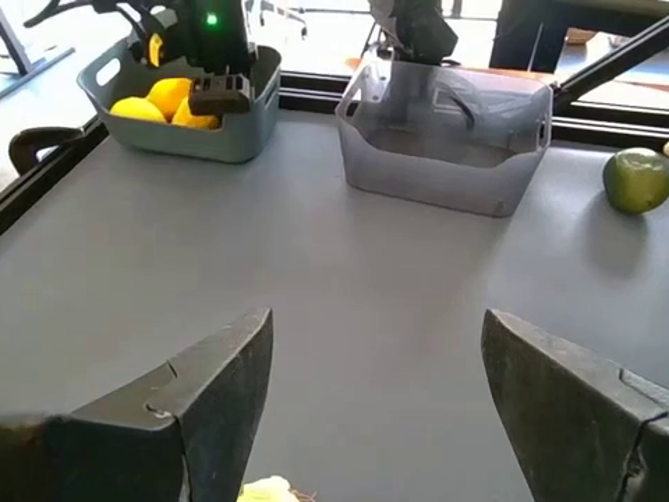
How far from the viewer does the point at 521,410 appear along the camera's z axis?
86mm

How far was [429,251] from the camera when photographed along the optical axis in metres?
0.408

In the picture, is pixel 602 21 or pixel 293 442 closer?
pixel 293 442

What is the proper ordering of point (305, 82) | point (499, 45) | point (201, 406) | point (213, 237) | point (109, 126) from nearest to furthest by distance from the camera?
point (201, 406)
point (213, 237)
point (109, 126)
point (305, 82)
point (499, 45)

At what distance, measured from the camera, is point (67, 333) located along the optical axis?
356 millimetres

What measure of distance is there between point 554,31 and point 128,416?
92.2cm

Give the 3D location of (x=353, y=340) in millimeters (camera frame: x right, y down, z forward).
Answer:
(14, 69, 345)

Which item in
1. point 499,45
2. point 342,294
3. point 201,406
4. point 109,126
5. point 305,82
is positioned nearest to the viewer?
point 201,406

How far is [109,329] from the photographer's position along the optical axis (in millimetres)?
358

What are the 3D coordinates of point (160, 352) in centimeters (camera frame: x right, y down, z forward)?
(-13.2, 7.7, 34.3)

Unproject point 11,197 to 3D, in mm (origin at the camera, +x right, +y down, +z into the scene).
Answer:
(-330, -55, 459)

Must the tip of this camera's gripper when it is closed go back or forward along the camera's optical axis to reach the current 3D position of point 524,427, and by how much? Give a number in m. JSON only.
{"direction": "back", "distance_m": 0.024}

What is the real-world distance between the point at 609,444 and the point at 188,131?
494 millimetres

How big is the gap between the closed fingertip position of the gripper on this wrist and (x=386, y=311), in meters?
0.258

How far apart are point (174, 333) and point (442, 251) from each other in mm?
238

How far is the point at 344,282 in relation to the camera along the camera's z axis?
1.266 ft

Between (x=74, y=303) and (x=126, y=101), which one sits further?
(x=126, y=101)

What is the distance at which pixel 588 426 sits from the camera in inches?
2.63

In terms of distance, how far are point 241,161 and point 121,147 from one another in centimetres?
15.5

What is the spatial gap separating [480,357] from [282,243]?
0.199m

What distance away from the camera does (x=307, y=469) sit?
0.281 meters

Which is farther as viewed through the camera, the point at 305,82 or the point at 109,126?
the point at 305,82

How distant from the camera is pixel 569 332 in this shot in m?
0.346

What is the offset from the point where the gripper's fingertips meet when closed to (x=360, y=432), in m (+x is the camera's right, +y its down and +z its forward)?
(0.007, 0.100, 0.187)

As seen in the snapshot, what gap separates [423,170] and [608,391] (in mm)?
369

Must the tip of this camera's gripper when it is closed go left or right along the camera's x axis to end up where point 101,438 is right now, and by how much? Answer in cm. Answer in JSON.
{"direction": "left", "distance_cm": 3.4}

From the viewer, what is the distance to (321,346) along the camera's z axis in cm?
34.3
